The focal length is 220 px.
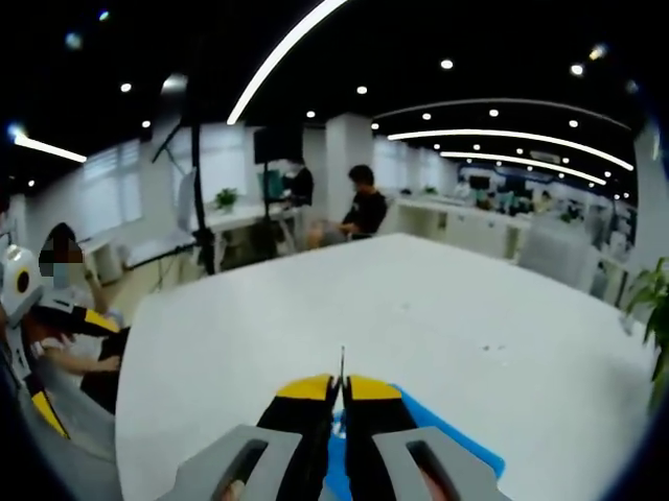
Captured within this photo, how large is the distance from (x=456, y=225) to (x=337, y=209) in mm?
2083

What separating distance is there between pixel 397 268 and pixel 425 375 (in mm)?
421

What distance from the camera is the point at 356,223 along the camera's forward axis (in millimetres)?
1892

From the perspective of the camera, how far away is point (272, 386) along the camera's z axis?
270 mm

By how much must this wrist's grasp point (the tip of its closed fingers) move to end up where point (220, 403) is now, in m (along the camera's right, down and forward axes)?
(-0.165, 0.127, 0.103)

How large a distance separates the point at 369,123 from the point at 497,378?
4.00 meters

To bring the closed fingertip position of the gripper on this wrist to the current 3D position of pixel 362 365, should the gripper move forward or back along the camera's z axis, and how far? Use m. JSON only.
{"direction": "forward", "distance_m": 0.186}

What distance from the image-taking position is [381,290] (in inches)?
21.18

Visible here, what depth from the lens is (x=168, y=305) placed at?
1.513 feet

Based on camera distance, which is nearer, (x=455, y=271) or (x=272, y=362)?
(x=272, y=362)

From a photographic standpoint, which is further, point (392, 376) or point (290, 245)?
point (290, 245)

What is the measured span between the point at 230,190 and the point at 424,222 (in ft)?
9.63

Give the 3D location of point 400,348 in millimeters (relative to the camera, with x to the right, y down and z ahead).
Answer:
(106, 139, 344)

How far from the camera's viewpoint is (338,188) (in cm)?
357.1

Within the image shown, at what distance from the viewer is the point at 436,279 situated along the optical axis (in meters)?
0.59

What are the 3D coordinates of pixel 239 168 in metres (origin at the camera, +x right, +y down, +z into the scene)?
(-1.802, -1.792, 3.518)

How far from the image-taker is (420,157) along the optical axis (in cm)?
465.5

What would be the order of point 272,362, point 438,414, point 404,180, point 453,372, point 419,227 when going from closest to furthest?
point 438,414, point 453,372, point 272,362, point 419,227, point 404,180

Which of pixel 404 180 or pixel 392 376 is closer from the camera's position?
pixel 392 376

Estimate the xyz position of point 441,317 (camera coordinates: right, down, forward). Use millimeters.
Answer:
(215, 109, 415)

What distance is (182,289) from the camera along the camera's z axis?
0.55 metres

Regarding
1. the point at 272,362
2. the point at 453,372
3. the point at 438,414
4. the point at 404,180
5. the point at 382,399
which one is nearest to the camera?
the point at 382,399

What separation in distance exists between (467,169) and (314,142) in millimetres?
3527

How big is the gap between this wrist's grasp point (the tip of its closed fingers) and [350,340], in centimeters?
25.3

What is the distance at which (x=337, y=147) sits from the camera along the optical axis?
10.837 ft

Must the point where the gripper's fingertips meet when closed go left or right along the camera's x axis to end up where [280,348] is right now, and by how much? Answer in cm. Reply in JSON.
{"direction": "left", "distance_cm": 10.1}

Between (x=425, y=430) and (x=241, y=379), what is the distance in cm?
30.6
